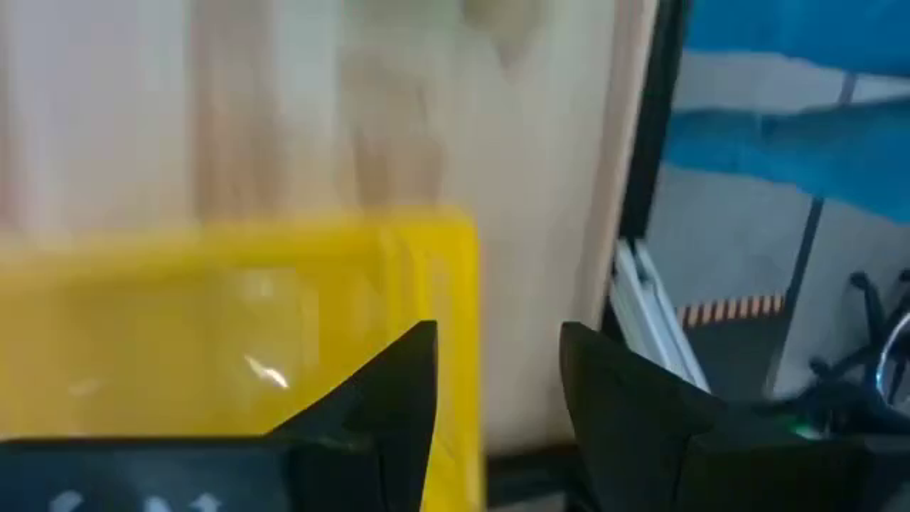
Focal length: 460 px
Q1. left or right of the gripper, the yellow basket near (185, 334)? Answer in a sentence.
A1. With respect to the fingers, the yellow basket near (185, 334) is located on the left.

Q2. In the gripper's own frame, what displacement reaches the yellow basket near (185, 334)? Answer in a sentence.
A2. Using the gripper's own axes, the move from the fingertips to the yellow basket near (185, 334) is 115 millimeters to the left, 31 millimeters down and 58 millimeters forward.

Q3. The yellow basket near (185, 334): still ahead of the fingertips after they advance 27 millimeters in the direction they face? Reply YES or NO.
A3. YES

